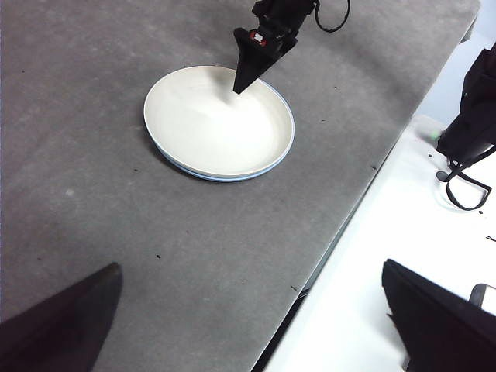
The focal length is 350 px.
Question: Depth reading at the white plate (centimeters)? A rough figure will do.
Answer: 49 cm

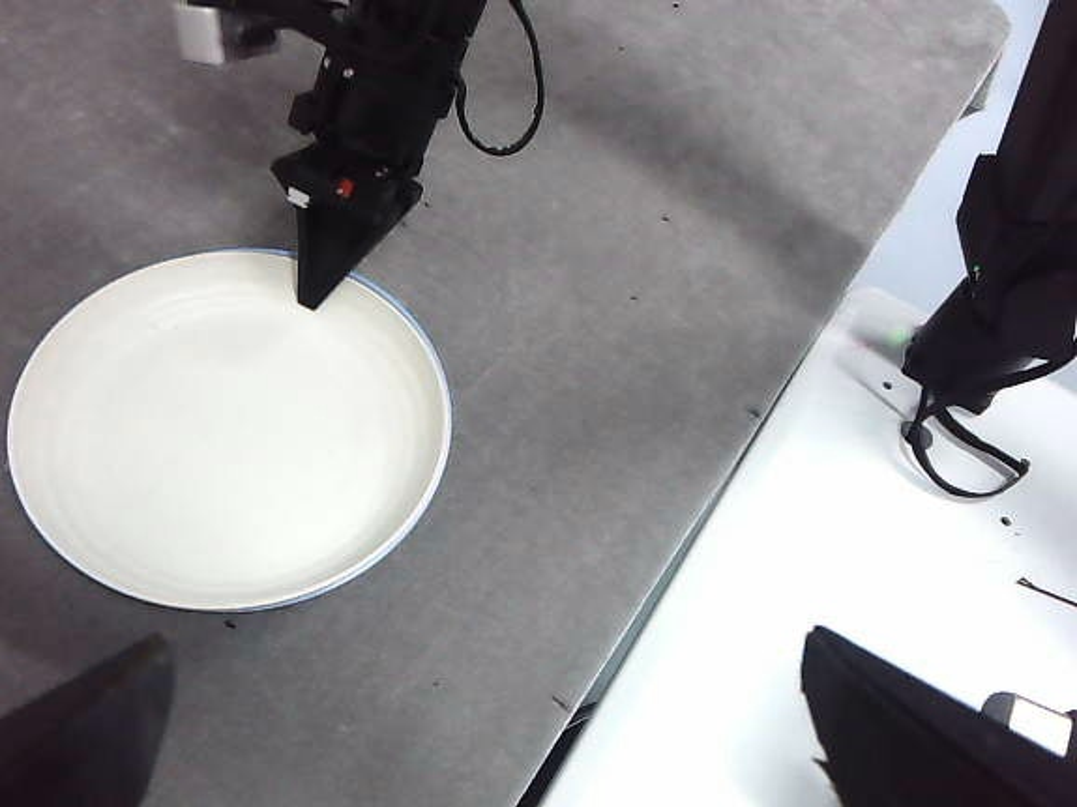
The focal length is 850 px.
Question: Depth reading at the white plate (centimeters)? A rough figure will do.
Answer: 43 cm

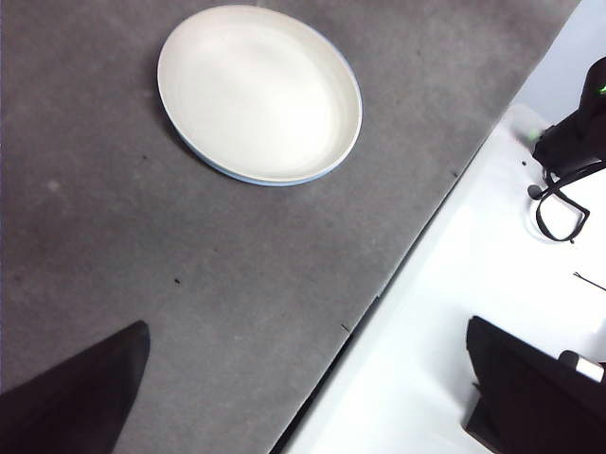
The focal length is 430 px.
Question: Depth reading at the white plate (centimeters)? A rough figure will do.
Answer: 45 cm

